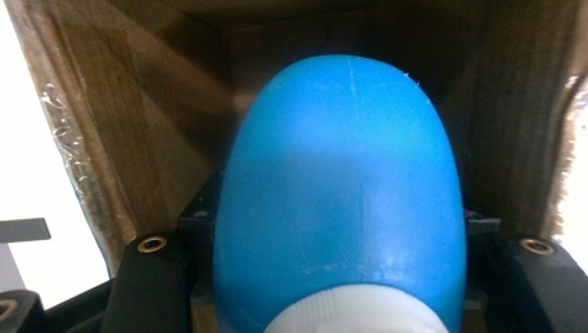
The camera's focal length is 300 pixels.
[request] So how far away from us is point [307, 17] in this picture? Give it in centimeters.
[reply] About 19.9cm.
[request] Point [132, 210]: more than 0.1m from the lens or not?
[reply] no
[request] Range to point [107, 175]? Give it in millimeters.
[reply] 67mm from the camera.
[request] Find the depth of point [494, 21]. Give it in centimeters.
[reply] Estimated at 7.6cm.
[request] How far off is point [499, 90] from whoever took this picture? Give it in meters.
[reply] It's about 0.077m away.
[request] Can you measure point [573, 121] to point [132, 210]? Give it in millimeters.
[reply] Around 94mm, point to point.
